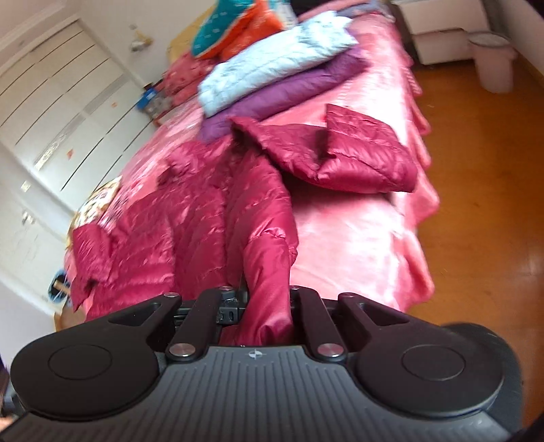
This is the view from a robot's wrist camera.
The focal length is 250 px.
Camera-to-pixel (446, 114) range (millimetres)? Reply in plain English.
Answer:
Estimated at 856 mm.
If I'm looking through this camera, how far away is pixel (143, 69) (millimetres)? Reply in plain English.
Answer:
Maybe 2034 mm.
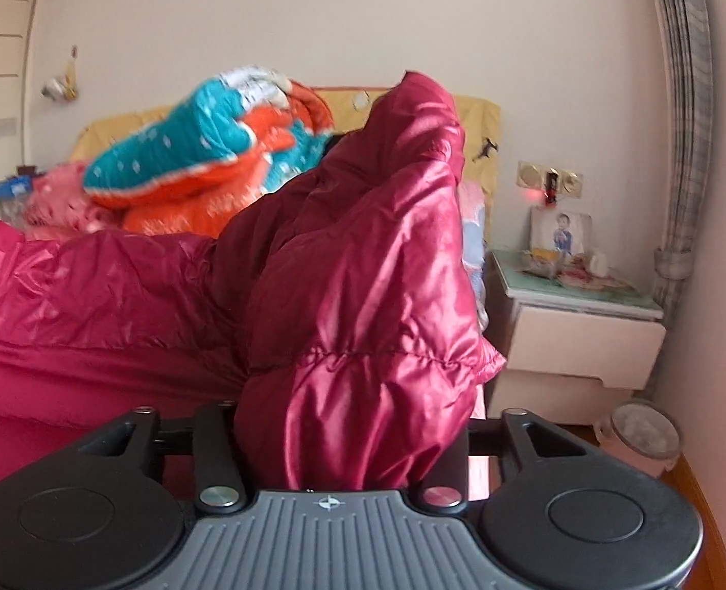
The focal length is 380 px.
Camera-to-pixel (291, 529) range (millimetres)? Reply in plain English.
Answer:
Estimated at 51 mm.
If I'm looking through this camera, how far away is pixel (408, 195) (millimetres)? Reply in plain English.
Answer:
Maybe 83 mm.
